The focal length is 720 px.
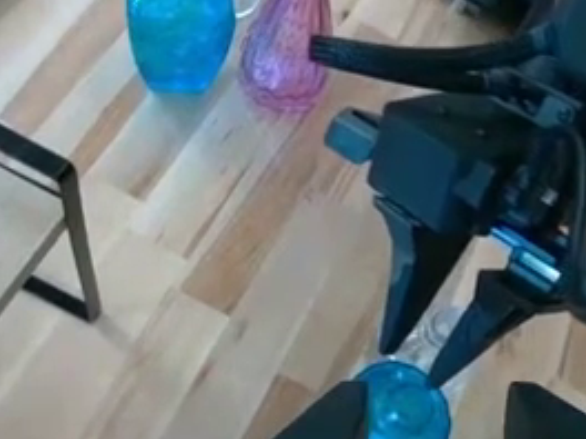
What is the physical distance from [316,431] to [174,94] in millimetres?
494

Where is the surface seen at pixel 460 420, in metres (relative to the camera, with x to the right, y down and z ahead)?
(0.115, 0.137, 0.472)

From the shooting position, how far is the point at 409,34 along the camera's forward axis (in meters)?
0.63

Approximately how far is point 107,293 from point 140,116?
13.9 cm

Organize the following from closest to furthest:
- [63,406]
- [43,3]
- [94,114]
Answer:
[63,406] < [94,114] < [43,3]

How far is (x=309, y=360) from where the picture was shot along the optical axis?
0.48 metres

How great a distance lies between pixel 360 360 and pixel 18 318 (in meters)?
0.22

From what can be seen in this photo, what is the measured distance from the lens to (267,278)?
1.640ft

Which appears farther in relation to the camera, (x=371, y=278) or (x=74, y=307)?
(x=371, y=278)

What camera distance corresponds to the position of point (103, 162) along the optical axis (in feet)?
1.71

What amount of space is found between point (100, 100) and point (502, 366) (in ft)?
1.13

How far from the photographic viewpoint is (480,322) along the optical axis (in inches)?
12.18

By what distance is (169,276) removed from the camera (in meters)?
0.49

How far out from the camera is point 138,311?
0.47 metres

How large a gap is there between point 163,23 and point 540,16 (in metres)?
0.27

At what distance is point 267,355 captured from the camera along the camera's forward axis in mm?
473

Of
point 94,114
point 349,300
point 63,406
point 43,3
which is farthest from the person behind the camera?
point 43,3

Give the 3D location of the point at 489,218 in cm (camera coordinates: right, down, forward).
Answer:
(7.9, 0.0, 28.4)

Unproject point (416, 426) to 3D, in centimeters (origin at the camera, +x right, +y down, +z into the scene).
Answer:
(6.6, 11.0, 37.0)

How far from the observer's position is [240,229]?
1.688ft

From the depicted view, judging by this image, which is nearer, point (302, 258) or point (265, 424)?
point (265, 424)

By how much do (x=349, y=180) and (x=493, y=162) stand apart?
1.014 ft

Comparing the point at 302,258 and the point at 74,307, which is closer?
the point at 74,307
